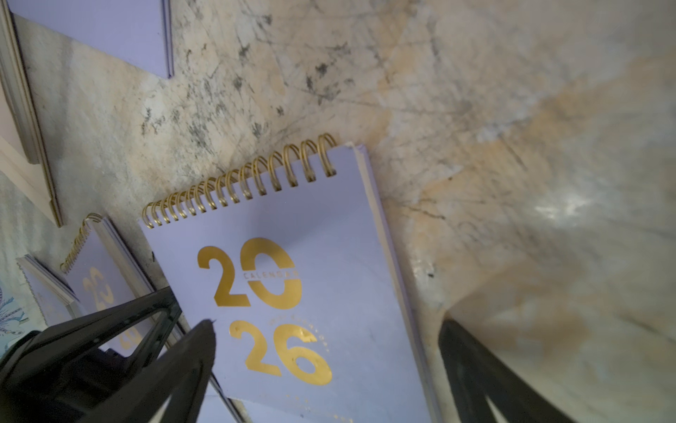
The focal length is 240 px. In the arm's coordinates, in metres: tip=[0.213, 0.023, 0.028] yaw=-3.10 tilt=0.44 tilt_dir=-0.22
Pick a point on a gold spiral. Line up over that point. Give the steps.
Gold spiral: at (236, 177)
Spot straight below the gripper: (341, 319)
Offset right in the picture ≈ -0.060 m
Offset up in the picture ≈ 0.052 m
Picture right, in the arm's axes = (cos(yaw), sin(yaw)) = (cos(-3.10), sin(-3.10)) = (-0.999, -0.042)
Picture up, in the arm's axes = (-sin(yaw), cos(yaw)) = (0.042, -0.999)
Move = offset right · picture right + offset up · picture up = -0.060 · (-0.999, -0.042) + 0.052 · (0.042, -0.999) = (0.062, -0.049) m
Goal = tip + move = (0.213, 0.023) + (0.062, -0.049) = (0.275, -0.026) m
Distance to move = √(0.062² + (-0.049)²) = 0.079 m
Lined up before the move (within 0.02 m)? 0.079 ≥ 0.02, so no
